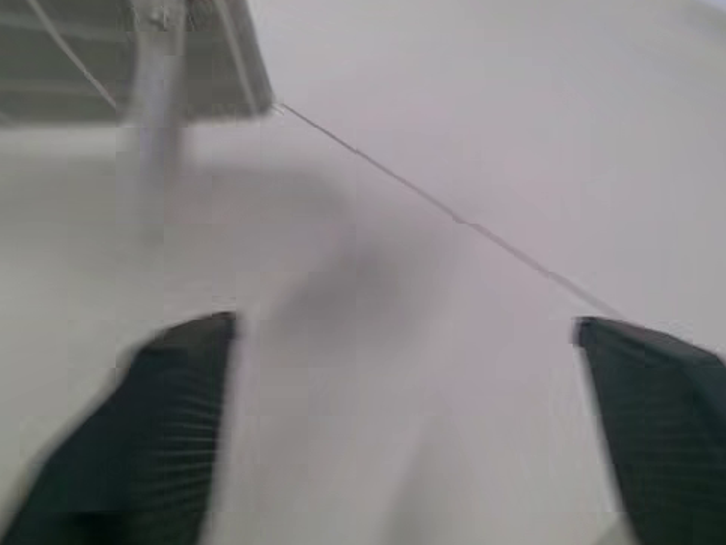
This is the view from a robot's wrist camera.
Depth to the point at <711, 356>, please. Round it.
0.07 m, roughly.
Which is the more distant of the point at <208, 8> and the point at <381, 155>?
The point at <381, 155> is deeper.
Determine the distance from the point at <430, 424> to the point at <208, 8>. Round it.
Roughly 0.13 m.
